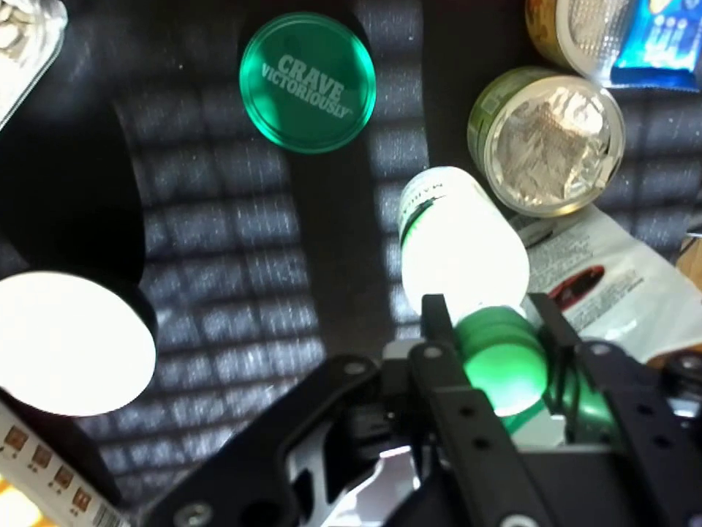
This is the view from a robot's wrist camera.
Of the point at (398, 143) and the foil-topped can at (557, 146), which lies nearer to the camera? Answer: foil-topped can at (557, 146)
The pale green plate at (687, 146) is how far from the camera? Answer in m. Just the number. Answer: pale green plate not found
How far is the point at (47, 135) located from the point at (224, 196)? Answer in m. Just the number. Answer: 0.121
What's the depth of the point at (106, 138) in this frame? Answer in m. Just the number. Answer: 0.382
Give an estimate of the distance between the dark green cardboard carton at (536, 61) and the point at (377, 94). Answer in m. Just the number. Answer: dark green cardboard carton not visible
